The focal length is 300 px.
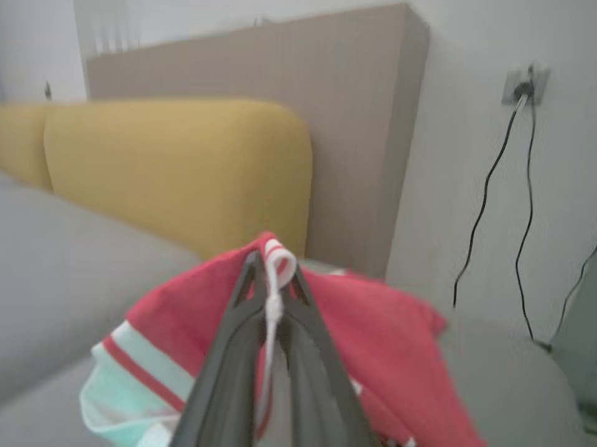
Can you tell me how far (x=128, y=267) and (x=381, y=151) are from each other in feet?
2.074

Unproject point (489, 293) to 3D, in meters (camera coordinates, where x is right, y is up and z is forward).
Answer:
(0.560, -0.208, 0.926)

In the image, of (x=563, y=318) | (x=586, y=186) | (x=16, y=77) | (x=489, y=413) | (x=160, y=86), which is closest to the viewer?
(x=489, y=413)

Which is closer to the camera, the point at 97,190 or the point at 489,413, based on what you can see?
the point at 489,413

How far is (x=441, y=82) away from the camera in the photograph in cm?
86.5

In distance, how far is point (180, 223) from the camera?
747 millimetres

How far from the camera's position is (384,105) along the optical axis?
0.745m

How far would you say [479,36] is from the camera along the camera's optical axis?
0.797 metres

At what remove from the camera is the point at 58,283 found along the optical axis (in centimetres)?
47.5

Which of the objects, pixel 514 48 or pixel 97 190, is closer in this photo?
pixel 514 48

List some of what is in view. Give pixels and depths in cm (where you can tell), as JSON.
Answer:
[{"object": "wall socket", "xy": [521, 84], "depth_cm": 76.5}, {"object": "white-and-red hem", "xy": [279, 261]}]

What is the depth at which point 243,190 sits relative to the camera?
0.647 metres

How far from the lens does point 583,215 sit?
781 millimetres

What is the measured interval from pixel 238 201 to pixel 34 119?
1184 mm

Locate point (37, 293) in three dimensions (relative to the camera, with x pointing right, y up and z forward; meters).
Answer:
(-0.428, -0.115, 0.445)

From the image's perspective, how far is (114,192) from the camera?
2.939 feet

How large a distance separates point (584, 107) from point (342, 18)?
1.943 feet

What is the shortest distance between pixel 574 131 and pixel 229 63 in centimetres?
92.4
